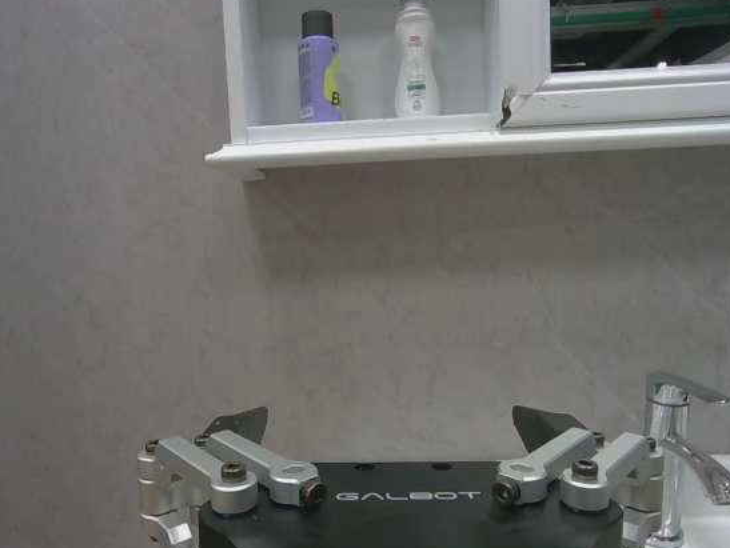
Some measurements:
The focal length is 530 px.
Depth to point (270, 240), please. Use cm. 65.9 cm
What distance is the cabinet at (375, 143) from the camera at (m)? 0.524 m
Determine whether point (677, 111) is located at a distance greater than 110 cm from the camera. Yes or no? No
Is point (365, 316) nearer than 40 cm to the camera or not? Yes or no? No
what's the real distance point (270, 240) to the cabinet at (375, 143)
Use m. 0.206 m
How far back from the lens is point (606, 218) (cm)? 62.1 cm
